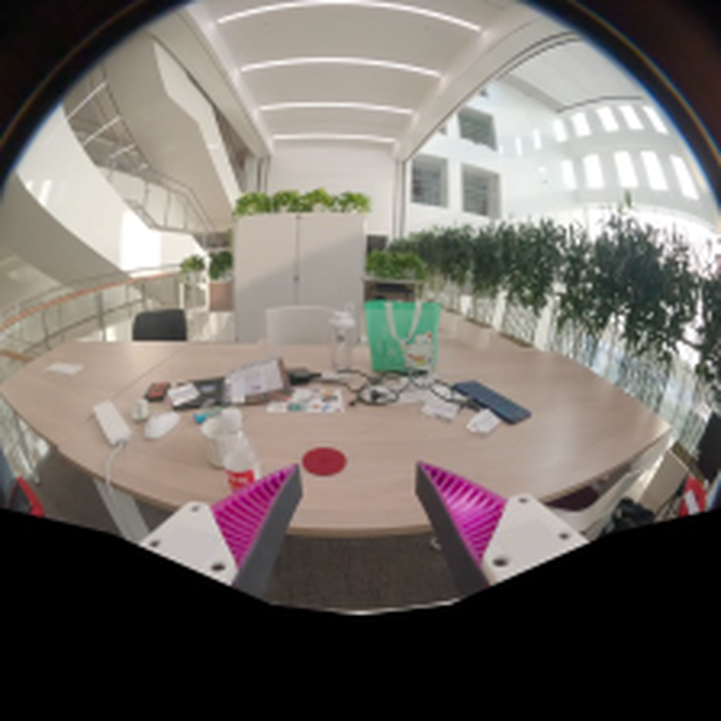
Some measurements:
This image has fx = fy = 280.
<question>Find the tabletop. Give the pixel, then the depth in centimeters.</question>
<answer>[355, 452], 56cm</answer>
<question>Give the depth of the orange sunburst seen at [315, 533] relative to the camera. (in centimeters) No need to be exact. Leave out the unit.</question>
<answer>No orange sunburst visible</answer>
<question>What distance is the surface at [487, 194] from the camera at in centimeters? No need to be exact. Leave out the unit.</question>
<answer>504</answer>
